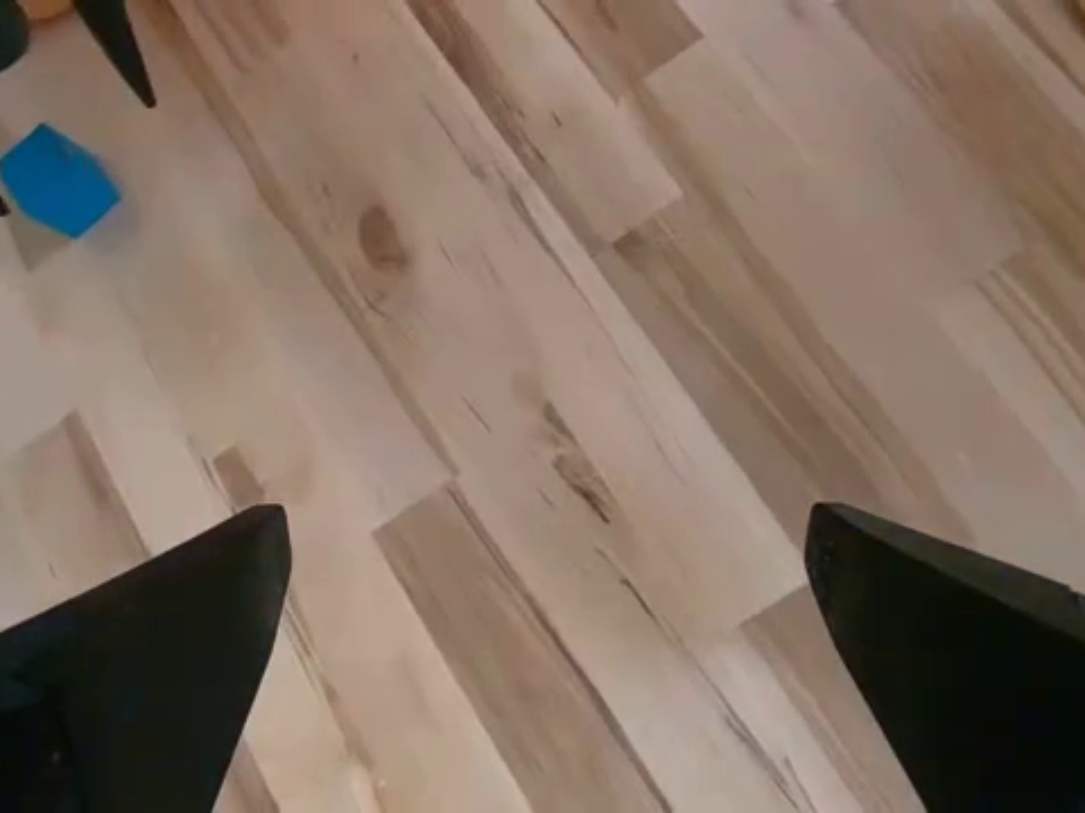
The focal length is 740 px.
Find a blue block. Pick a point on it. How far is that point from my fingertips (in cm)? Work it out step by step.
Where the fingertips would meet: at (557, 533), depth: about 10.9 cm
Blue block: at (53, 177), depth: about 30.8 cm
Forward = object depth - fingertip depth = 30.8 - 10.9 = 19.9 cm
Right of the fingertips: about -19.4 cm
Down from the fingertips: about -11.6 cm
Straight-line distance = sqrt(forward^2 + right^2 + down^2) = sqrt(19.9^2 + (-19.4)^2 + (-11.6)^2) = 30.1 cm
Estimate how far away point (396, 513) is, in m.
0.29
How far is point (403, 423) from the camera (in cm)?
29.4
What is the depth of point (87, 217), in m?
0.33
